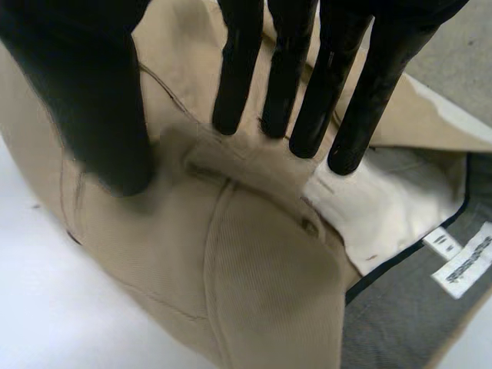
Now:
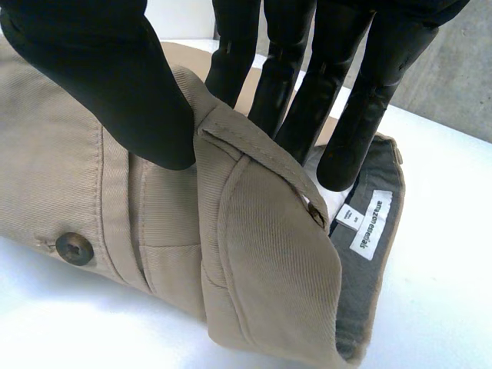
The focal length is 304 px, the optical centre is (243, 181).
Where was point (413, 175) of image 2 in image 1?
out of view
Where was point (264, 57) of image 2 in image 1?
hidden
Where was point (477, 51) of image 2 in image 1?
out of view
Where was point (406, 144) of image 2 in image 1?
out of view
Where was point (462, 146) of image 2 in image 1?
out of view
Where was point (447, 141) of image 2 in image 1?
out of view
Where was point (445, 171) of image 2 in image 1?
out of view
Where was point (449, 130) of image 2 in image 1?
out of view
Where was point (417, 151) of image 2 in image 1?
out of view
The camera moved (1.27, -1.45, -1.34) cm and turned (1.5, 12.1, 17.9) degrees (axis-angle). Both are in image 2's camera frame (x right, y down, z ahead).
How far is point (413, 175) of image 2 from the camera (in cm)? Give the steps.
Match in image 1: out of view, so can't triangulate
Depth by eye ≈ 41.0 cm
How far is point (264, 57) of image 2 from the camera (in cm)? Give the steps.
Match in image 1: hidden, so can't triangulate
Depth by eye ≈ 76.5 cm
